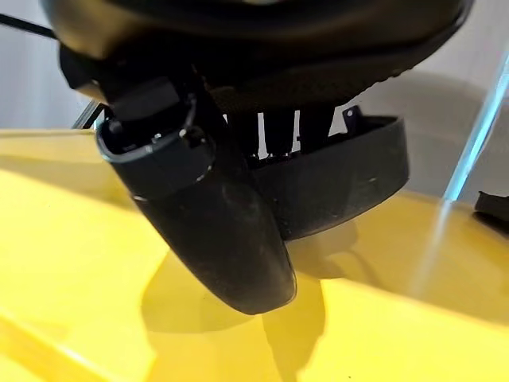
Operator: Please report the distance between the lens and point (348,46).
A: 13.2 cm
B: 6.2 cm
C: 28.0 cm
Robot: B
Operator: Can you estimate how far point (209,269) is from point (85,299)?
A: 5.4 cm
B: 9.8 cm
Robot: B
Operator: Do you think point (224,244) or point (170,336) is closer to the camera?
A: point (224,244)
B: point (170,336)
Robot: A
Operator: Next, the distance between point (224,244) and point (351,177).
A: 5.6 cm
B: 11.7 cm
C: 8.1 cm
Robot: A
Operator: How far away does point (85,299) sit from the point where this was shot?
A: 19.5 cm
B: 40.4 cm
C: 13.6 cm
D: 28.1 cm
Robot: C
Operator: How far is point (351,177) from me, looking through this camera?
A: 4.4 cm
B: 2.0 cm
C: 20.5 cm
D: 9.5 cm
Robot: D
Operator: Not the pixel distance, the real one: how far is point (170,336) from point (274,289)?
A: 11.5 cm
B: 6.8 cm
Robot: B
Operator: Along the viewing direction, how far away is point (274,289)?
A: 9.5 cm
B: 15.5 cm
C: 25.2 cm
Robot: A
